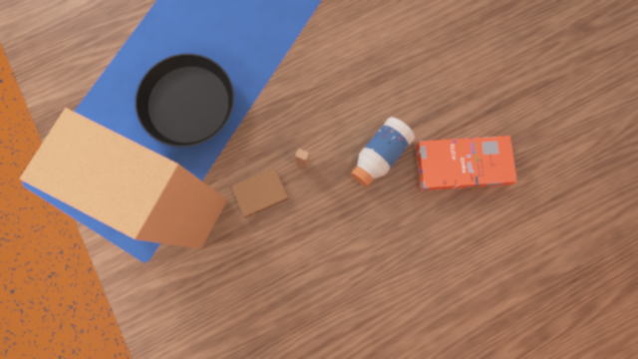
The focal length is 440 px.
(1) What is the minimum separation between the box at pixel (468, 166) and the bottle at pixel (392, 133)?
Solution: 0.8 centimeters
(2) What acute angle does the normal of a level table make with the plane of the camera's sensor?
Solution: 79°
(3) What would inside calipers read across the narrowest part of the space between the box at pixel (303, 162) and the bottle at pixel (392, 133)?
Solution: 6.3 centimeters
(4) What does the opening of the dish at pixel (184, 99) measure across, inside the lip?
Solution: 14.2 centimeters
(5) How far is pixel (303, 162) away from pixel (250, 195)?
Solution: 9.2 centimeters
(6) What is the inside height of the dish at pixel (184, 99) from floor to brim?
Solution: 1.9 centimeters
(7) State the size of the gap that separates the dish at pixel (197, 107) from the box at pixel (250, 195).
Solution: 7.4 centimeters
